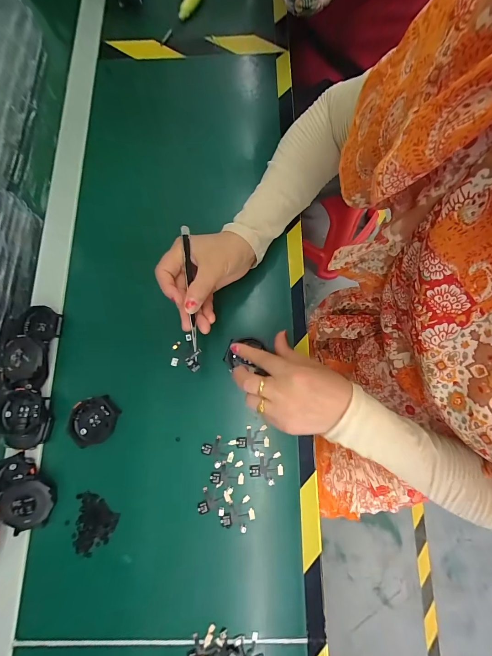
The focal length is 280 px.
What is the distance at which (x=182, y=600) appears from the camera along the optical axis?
0.272 metres

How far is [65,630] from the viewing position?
0.912 ft

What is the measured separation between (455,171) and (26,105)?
21.89 inches

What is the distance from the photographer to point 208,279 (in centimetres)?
28.5

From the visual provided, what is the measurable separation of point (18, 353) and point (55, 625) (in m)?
0.275

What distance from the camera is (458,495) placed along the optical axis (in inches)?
10.00

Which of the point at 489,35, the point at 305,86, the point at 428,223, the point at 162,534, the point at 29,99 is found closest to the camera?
the point at 489,35

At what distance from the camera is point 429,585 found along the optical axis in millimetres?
832

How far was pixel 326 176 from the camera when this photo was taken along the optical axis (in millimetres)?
358

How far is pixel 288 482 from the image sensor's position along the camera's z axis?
288mm

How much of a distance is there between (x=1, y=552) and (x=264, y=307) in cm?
38.2

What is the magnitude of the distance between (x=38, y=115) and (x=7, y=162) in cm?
10.4

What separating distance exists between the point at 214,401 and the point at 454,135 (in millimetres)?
327

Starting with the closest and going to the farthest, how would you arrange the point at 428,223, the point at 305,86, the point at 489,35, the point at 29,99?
1. the point at 489,35
2. the point at 428,223
3. the point at 29,99
4. the point at 305,86

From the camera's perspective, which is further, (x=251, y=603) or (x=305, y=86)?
(x=305, y=86)

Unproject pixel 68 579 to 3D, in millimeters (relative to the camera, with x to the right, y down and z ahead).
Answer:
(-176, 255, 288)

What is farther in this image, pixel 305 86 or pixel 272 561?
pixel 305 86

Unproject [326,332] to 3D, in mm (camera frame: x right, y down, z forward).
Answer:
(136, 10, 457)

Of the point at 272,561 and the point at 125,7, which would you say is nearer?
the point at 272,561

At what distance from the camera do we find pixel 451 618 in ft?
2.622

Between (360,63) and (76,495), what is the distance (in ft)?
2.428

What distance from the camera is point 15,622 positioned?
284 millimetres

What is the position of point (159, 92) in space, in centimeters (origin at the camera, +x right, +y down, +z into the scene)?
(-13.9, -38.5, 48.7)
